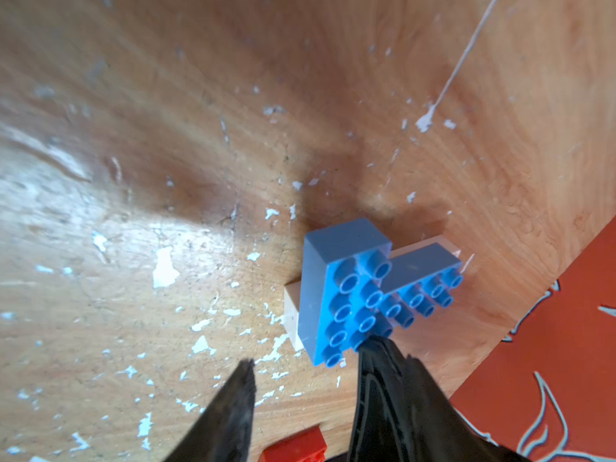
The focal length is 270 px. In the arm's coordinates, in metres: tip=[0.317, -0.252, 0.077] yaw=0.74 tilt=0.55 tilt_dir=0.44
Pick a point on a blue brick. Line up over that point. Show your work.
Blue brick: at (360, 291)
Going straight down, the gripper lands at: (260, 267)
Error right in the image ≈ 0.033 m
Error up in the image ≈ 0.001 m
Image right, in the arm's axes = (cos(yaw), sin(yaw)) = (cos(0.74), sin(0.74)) = (0.738, 0.674)
Image up, in the arm's axes = (-sin(yaw), cos(yaw)) = (-0.674, 0.738)
Move = error right · image right + error up · image up = 0.033 · (0.738, 0.674) + 0.001 · (-0.674, 0.738) = (0.024, 0.023) m
Goal = tip + move = (0.317, -0.252) + (0.024, 0.023) = (0.341, -0.229) m
Distance to move = √(0.024² + 0.023²) = 0.033 m
Lined up before moving (within 0.02 m)? 0.033 ≥ 0.02, so no
